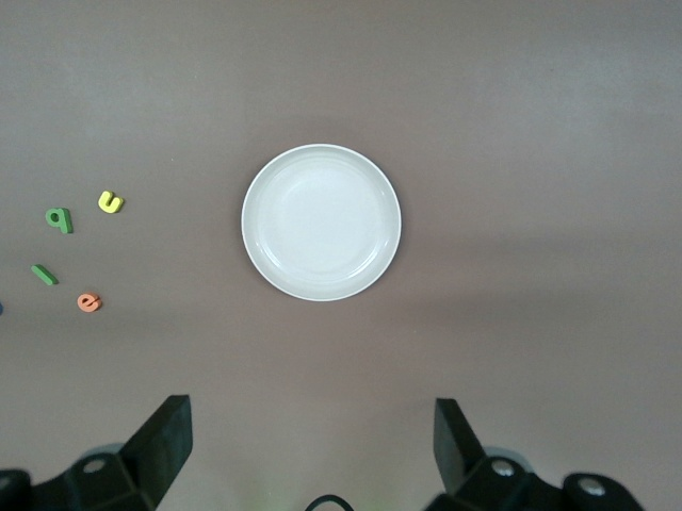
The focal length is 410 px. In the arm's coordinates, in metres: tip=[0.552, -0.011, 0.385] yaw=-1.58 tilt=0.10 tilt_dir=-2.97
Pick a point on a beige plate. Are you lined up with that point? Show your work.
Beige plate: at (321, 221)
Going straight down, the gripper lands at: (326, 239)
Gap right in the picture ≈ -0.006 m
Gap up in the picture ≈ 0.023 m
Picture right, in the arm's axes = (cos(yaw), sin(yaw)) = (cos(-1.58), sin(-1.58)) = (-0.009, -1.000)
Picture up, in the arm's axes = (-sin(yaw), cos(yaw)) = (1.000, -0.009)
Move = gap right × picture right + gap up × picture up = -0.006 × (-0.009, -1.000) + 0.023 × (1.000, -0.009) = (0.023, 0.006) m
Goal = tip + move = (0.552, -0.011) + (0.023, 0.006) = (0.575, -0.005) m
Length of the move = √(0.023² + 0.006²) = 0.024 m
Lined up (within 0.02 m)? 0.024 ≥ 0.02, so no
